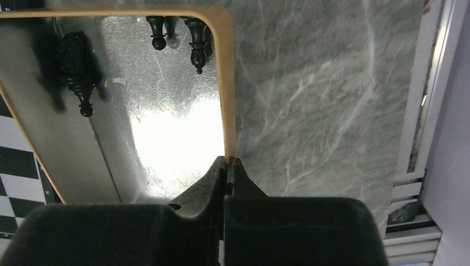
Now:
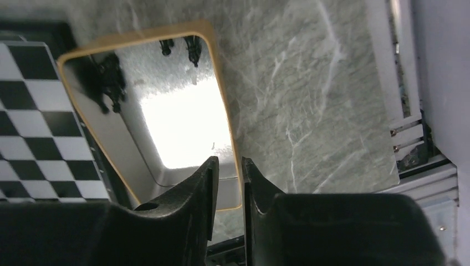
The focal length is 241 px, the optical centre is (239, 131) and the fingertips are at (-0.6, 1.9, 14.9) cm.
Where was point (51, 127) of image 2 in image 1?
out of view
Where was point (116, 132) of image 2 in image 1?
[75, 139]
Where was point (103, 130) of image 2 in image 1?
[51, 133]
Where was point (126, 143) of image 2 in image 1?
[89, 154]
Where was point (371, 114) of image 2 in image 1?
[381, 164]
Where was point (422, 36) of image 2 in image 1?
[453, 94]
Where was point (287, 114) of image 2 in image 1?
[293, 146]
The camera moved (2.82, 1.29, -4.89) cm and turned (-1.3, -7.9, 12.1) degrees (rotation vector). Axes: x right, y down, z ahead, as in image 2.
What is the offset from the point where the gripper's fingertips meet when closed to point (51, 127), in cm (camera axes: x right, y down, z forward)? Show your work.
Match in image 1: out of view, so can't triangulate
Depth ≈ 24.3 cm
Right of the camera ≈ -19.2 cm
Down from the camera ≈ -0.4 cm
From the fingertips = (right, down, depth) - fingertips = (-19.2, -0.4, 24.3) - (-0.6, 1.9, 14.9) = (-18.6, -2.3, 9.4) cm
If I closed now, would that point be between the fingertips? no
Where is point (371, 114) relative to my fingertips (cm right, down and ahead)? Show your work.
Match in image 1: (381, 164)
Lens distortion: small
With the camera's turn undone = (381, 164) rotated by (1.3, 7.9, -12.1) degrees = (433, 124)
Shift in x = 433 - 371 = 62 px
Pixels from centre = 433 - 239 = 194 px
Depth = (focal length × move right - pixels from centre × move ahead) / shift = (241 × 2.82 - 194 × (-4.89)) / 62 = (679.62 - (-948.66)) / 62 = 1628.28 / 62 = 26.3 cm
Right of the camera = (x - centre x) × depth / focal length = (371 - 239) × 26.3 / 241 = 14.4 cm
Down from the camera = (y - centre y) × depth / focal length = (114 - 131) × 26.3 / 241 = -1.9 cm
From the fingertips = (right, down, depth) - fingertips = (14.4, -1.9, 26.3) - (-0.6, 1.9, 14.9) = (15.0, -3.8, 11.4) cm
If I closed now, would that point be between the fingertips? no
